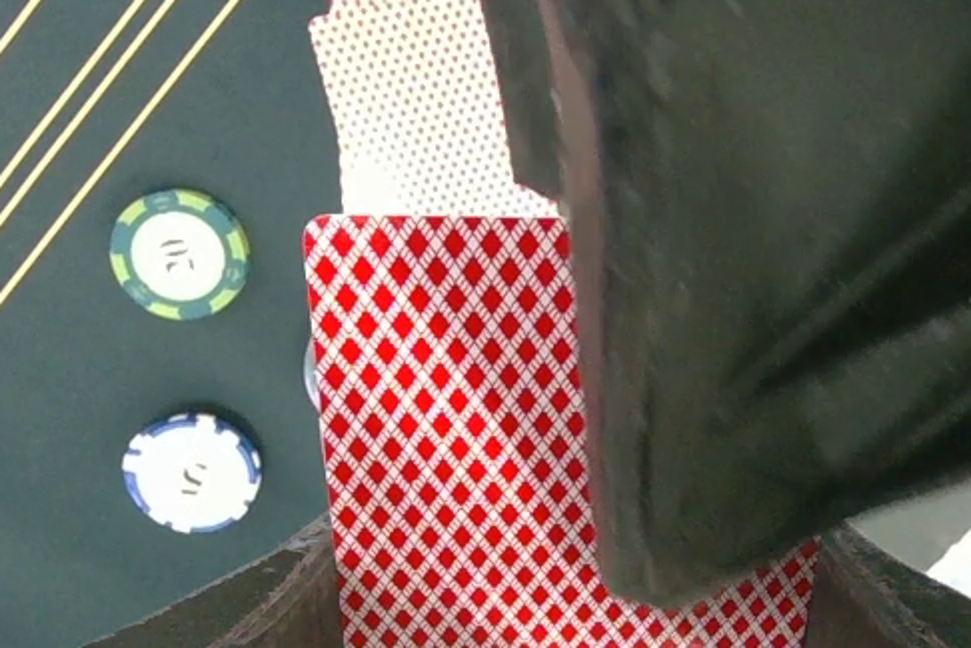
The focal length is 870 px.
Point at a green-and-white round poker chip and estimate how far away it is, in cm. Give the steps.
Position in the image: (180, 237)
Edge pixels: (110, 254), (246, 254)
Size in pixels = 246 - 110 = 136 px
Physical size ≈ 4.0 cm
Distance from the camera = focal length · physical size / size in pixels = 870 · 4.0 / 136 = 25.6 cm
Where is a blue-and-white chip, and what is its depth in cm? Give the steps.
Position in the image: (192, 457)
Edge pixels: (133, 442), (251, 501)
Size in pixels = √((251 - 133)² + (501 - 442)²) = 132 px
Physical size ≈ 4.2 cm
Distance from the camera = focal length · physical size / size in pixels = 870 · 4.2 / 132 = 27.7 cm
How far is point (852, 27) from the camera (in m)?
0.049
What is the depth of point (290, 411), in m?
0.297
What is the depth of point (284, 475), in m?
0.303
